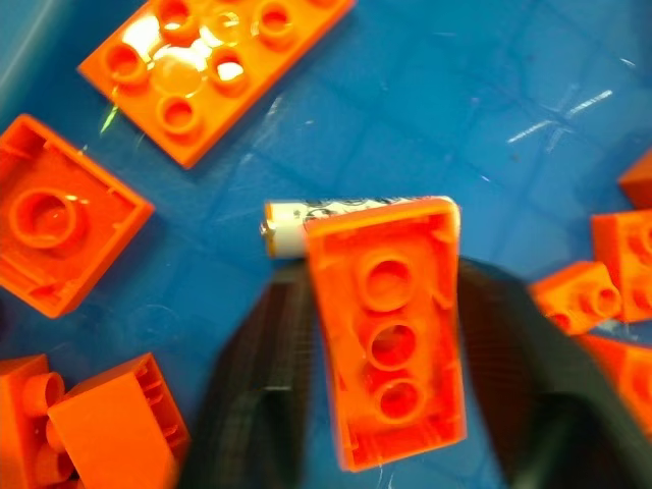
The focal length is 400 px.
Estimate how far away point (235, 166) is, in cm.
10.3
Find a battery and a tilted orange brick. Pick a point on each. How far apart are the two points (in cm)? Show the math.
Battery: pixel (289, 219), depth ≈ 9.6 cm
Tilted orange brick: pixel (387, 326), depth ≈ 9.0 cm
Difference in the image plane ≈ 3.3 cm
Depth difference = 9.6 − 9.0 = 0.6 cm
Total distance = √(difference in the image plane² + depth difference²) = √(3.3² + 0.6²) = 3.4 cm
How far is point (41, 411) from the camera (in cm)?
8.4
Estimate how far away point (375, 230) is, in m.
0.090
